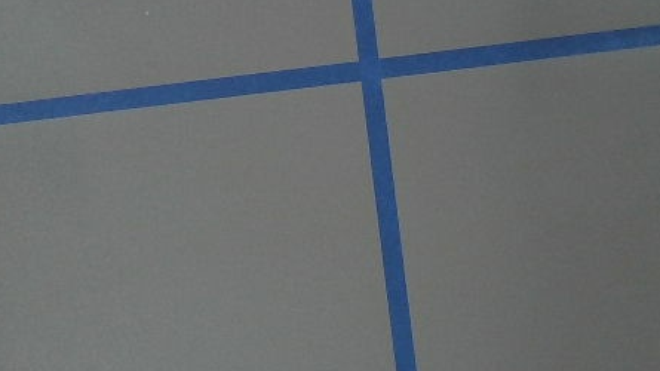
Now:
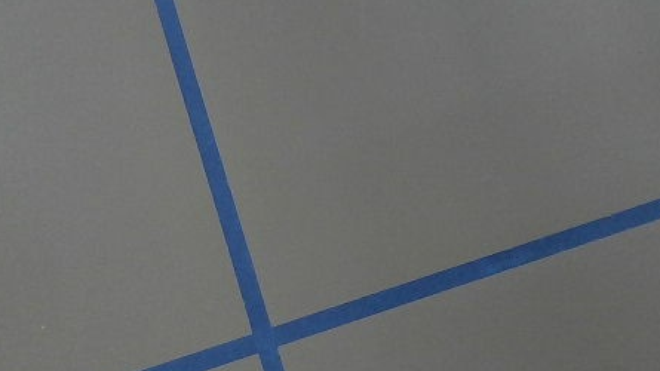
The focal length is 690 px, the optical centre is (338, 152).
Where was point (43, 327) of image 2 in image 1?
[149, 13]
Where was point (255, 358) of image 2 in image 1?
[357, 84]
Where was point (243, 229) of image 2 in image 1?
out of view
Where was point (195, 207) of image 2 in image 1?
out of view
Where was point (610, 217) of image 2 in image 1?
out of view
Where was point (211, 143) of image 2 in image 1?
out of view
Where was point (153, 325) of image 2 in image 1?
[260, 33]
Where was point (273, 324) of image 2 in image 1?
[381, 56]
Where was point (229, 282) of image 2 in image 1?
[343, 5]
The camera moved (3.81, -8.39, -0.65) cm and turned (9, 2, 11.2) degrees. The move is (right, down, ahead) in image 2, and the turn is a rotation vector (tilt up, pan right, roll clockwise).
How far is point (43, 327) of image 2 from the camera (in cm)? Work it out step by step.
In image 1: (149, 13)
Lens distortion: small
Without the rotation = (149, 13) rotated by (-9, -2, -11.2) degrees = (113, 163)
Shift in y = 163 - 327 = -164 px
Pixels from centre = 163 - 152 = 11 px
Depth = (focal length * move down - pixels from centre * move ahead) / shift = (690 * (-8.39) - 11 * (-0.65)) / (-164) = (-5789.1 - (-7.15)) / (-164) = -5781.95 / (-164) = 35.3 cm
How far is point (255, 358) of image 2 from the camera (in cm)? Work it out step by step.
In image 1: (357, 84)
Lens distortion: small
Without the rotation = (357, 84) rotated by (-9, -2, -11.2) degrees = (330, 192)
Shift in y = 192 - 358 = -166 px
Pixels from centre = 192 - 152 = 40 px
Depth = (focal length * move down - pixels from centre * move ahead) / shift = (690 * (-8.39) - 40 * (-0.65)) / (-166) = (-5789.1 - (-26)) / (-166) = -5763.1 / (-166) = 34.7 cm
